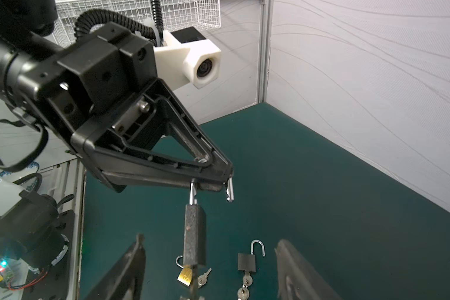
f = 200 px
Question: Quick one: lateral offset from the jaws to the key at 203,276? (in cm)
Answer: Left: 1.1cm.

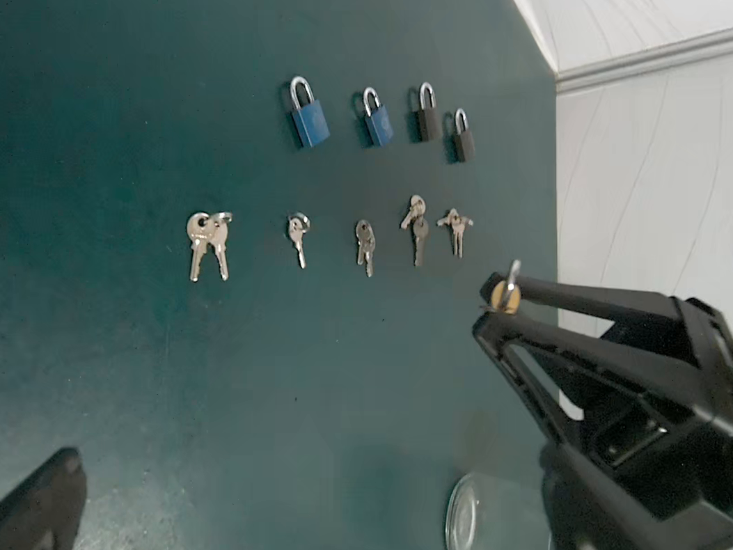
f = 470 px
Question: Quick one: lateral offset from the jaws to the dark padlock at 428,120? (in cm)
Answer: Right: 11.3cm.

